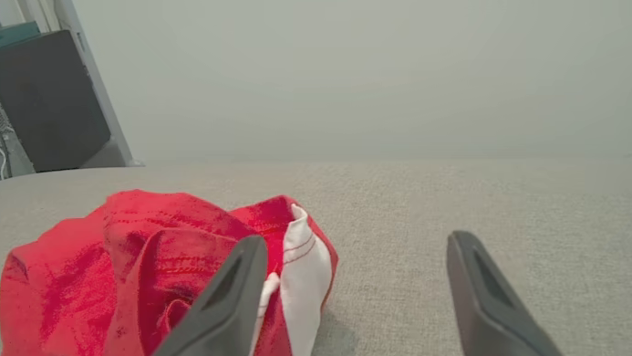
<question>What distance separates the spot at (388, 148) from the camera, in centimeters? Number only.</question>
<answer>79.0</answer>
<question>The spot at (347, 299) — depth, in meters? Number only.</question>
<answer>0.273</answer>
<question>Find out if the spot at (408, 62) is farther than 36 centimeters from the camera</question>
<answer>Yep.</answer>
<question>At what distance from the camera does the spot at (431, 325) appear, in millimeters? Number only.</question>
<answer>243</answer>
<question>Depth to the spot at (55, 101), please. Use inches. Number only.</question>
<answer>59.5</answer>
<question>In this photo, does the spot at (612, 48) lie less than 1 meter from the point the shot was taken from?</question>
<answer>Yep.</answer>
